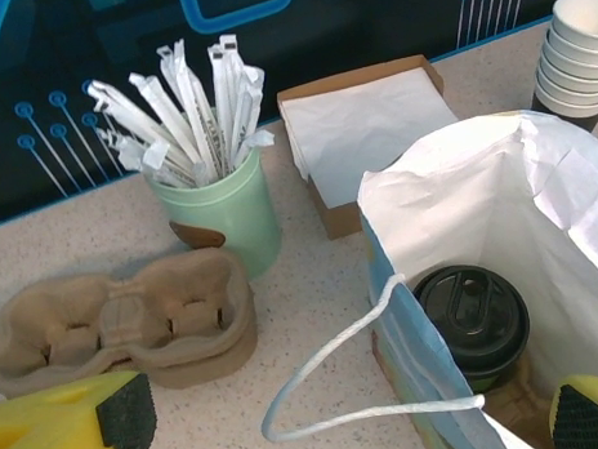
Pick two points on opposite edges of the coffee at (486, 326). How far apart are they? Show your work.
True size ≈ 8.6 cm
Edge pixels: (449, 266), (514, 370)
Apparent size = √((514 - 449)² + (370 - 266)²) = 123 px
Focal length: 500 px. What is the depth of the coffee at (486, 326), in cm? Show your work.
Distance from the camera = focal length · true size / apparent size = 500 · 8.6 / 123 = 35.0 cm
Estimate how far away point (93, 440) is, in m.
0.075
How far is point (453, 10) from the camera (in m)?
0.740
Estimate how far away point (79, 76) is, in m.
0.556
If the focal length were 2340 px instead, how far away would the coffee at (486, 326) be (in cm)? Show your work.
Distance from the camera = focal length · true size / apparent size = 2340 · 8.6 / 123 = 163.6 cm
